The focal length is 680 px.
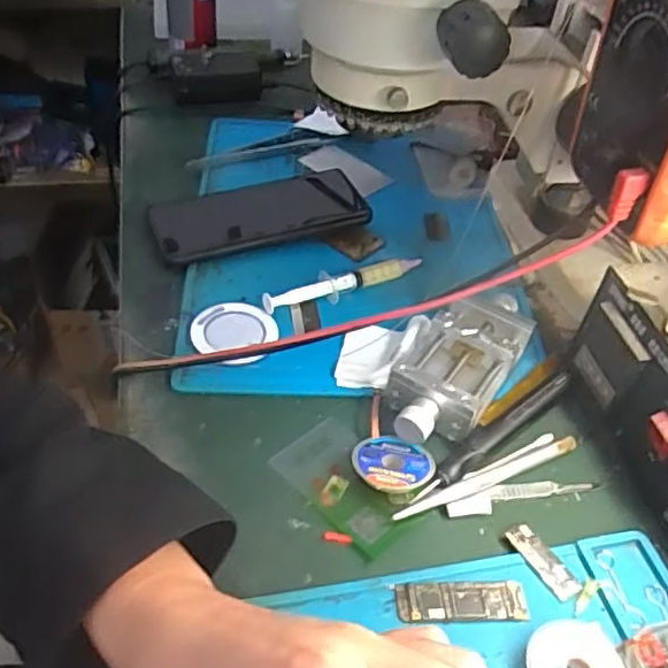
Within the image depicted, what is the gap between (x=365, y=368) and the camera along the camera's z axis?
44.4 cm

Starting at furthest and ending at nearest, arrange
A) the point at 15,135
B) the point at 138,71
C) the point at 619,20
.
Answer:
the point at 15,135, the point at 138,71, the point at 619,20

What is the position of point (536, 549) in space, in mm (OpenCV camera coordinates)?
(108, 116, 362)

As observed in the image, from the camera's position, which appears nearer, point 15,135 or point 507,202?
point 507,202

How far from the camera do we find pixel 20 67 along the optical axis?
1.249 m

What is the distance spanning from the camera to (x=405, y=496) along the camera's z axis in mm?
376

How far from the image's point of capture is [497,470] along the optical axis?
0.394 m

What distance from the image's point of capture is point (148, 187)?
0.579 meters

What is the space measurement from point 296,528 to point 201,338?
155 mm

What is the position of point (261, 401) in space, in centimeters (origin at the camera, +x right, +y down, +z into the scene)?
(-4.6, 4.4, 42.7)

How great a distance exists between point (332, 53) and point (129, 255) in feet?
0.740

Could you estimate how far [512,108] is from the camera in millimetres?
450

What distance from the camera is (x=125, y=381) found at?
0.422m

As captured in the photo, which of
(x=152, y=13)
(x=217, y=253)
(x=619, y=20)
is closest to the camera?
(x=619, y=20)

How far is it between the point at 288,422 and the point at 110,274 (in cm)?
103.5

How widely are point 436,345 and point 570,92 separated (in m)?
0.180

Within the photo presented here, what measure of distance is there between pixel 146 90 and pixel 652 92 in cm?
52.7

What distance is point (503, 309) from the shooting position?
459 mm

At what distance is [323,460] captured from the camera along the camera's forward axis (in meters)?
0.396

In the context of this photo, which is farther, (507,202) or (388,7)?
(507,202)

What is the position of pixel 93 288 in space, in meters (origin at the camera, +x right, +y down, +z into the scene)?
(-0.468, -0.086, 1.317)

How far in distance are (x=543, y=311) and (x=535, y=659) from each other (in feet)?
0.885

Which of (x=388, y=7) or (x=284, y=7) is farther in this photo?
(x=284, y=7)
